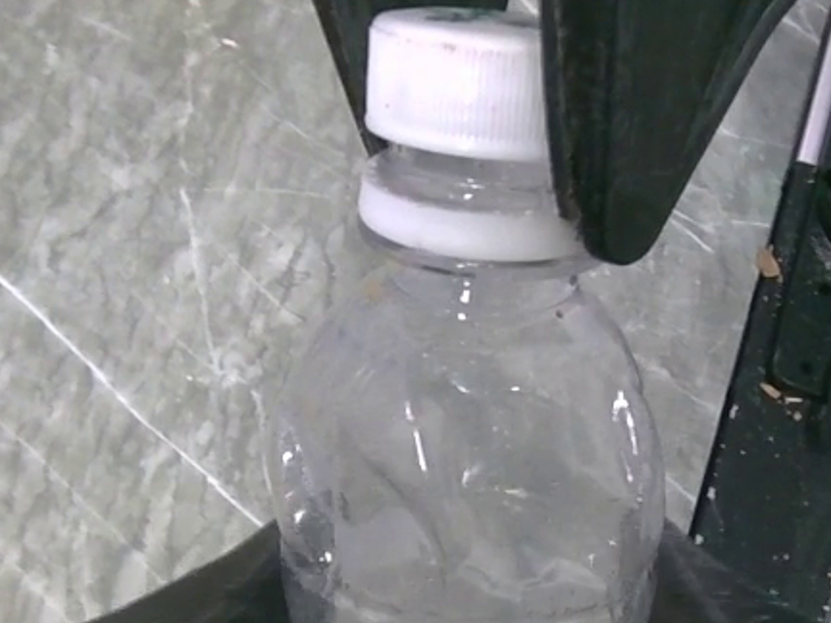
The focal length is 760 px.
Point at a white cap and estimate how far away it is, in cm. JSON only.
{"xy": [453, 79], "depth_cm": 7.6}
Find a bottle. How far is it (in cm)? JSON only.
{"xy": [466, 470], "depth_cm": 9.0}
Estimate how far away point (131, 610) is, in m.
0.090
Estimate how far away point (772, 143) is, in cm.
37.0
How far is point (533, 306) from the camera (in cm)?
8.9
